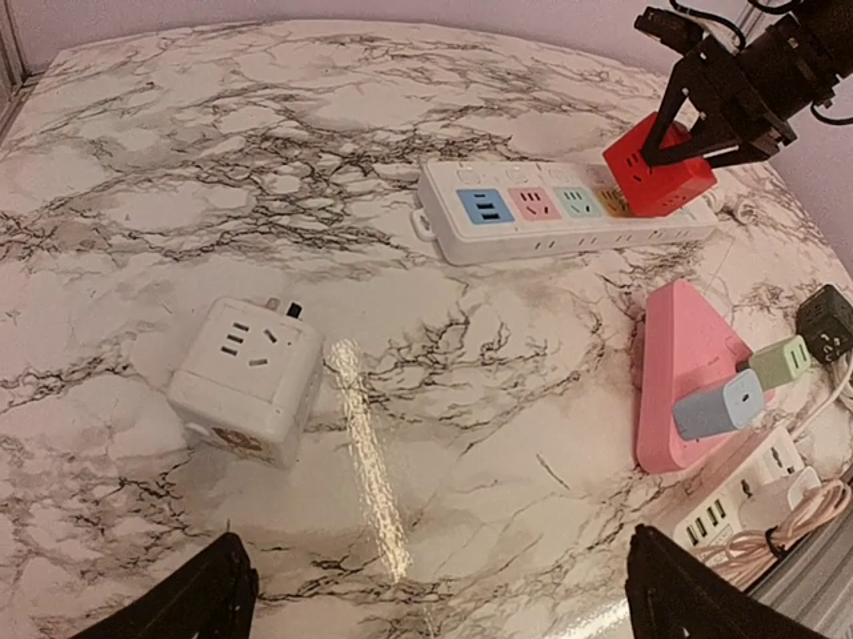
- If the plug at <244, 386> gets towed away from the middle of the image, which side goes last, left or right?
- right
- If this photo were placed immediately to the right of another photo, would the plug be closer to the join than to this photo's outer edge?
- yes
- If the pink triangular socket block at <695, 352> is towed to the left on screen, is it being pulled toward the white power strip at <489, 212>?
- yes
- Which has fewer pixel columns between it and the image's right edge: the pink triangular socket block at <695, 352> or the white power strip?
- the pink triangular socket block
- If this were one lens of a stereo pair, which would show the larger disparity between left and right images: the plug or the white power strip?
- the plug
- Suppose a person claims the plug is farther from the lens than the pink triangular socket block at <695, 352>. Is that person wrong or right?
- wrong
